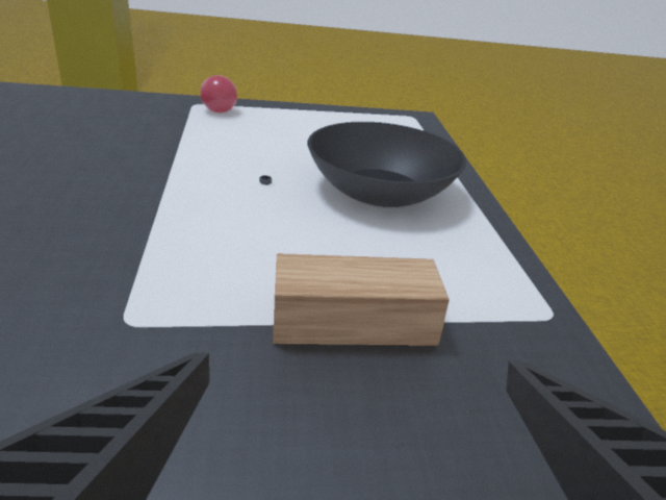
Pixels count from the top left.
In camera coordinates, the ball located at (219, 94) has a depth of 23.0 inches.
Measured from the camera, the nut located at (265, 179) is 18.2 inches away.
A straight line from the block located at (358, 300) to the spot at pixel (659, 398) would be 47.1 inches long.
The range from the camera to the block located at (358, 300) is 11.3 inches.
